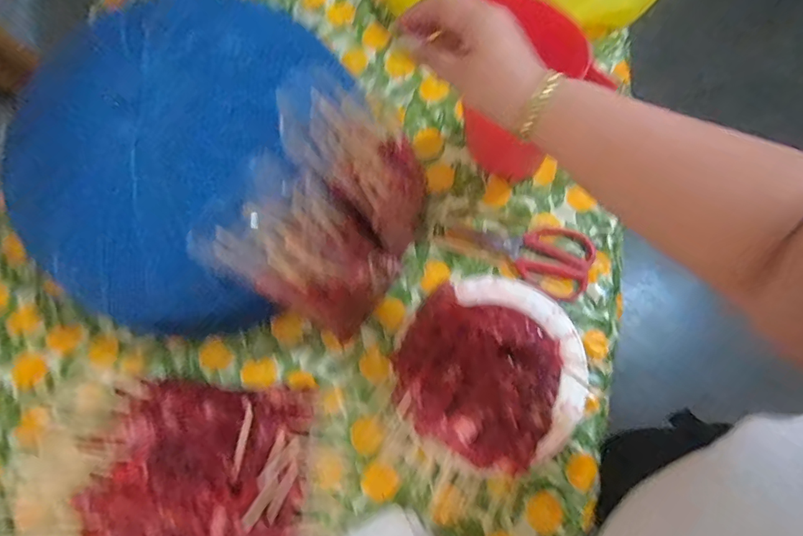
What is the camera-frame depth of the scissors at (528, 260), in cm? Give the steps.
Edge pixels: (438, 223), (579, 295)
Actual size parallel to the image plane ~ 22.2 cm
Size in the image = sqrt((579 - 438)**2 + (295 - 223)**2) = 158 px
Focal length ~ 490 px
Depth = focal length * actual size / size in the image = 490 * 22.2 / 158 = 68.8 cm
